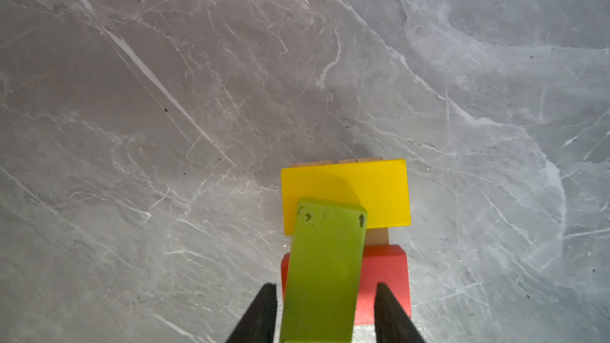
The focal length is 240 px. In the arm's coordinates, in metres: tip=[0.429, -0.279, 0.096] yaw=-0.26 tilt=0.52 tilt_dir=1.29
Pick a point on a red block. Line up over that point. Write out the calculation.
Red block: pixel (385, 263)
Going straight down, the gripper lands at: (323, 297)
Error right in the picture ≈ 0.030 m
Error up in the picture ≈ 0.006 m
Picture right, in the arm's axes = (cos(yaw), sin(yaw)) = (cos(-0.26), sin(-0.26)) = (0.966, -0.257)
Picture up, in the arm's axes = (-sin(yaw), cos(yaw)) = (0.257, 0.966)
Move = error right × picture right + error up × picture up = 0.030 × (0.966, -0.257) + 0.006 × (0.257, 0.966) = (0.031, -0.002) m
Goal = tip + move = (0.429, -0.279) + (0.031, -0.002) = (0.460, -0.281) m
Distance to move = √(0.031² + (-0.002)²) = 0.031 m
Lined up before the move (within 0.02 m)? 0.031 ≥ 0.02, so no
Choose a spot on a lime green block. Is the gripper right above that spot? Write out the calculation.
Lime green block: pixel (327, 243)
Going straight down, the gripper lands at: (323, 297)
Error right in the picture ≈ 0.002 m
Error up in the picture ≈ 0.020 m
Picture right, in the arm's axes = (cos(yaw), sin(yaw)) = (cos(-0.26), sin(-0.26)) = (0.966, -0.257)
Picture up, in the arm's axes = (-sin(yaw), cos(yaw)) = (0.257, 0.966)
Move = error right × picture right + error up × picture up = 0.002 × (0.966, -0.257) + 0.020 × (0.257, 0.966) = (0.007, 0.019) m
Goal = tip + move = (0.429, -0.279) + (0.007, 0.019) = (0.436, -0.260) m
Distance to move = √(0.007² + 0.019²) = 0.02025 m
Lined up (within 0.02 m)? 0.02025 ≥ 0.02, so no
